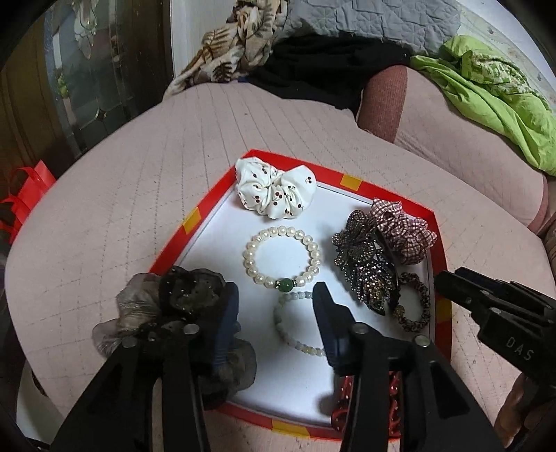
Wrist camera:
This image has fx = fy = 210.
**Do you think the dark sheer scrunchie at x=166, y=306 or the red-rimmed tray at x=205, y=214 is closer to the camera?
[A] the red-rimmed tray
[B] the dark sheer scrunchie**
B

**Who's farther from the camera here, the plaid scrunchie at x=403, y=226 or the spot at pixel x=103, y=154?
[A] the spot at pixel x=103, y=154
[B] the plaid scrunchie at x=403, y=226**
A

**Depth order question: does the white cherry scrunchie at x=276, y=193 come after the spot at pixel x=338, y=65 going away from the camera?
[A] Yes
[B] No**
B

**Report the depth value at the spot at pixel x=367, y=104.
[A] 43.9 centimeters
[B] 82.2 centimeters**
A

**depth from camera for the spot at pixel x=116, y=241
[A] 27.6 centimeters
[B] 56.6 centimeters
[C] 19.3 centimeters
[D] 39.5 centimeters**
C

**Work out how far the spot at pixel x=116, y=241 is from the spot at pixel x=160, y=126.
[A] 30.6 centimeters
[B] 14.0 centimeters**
A

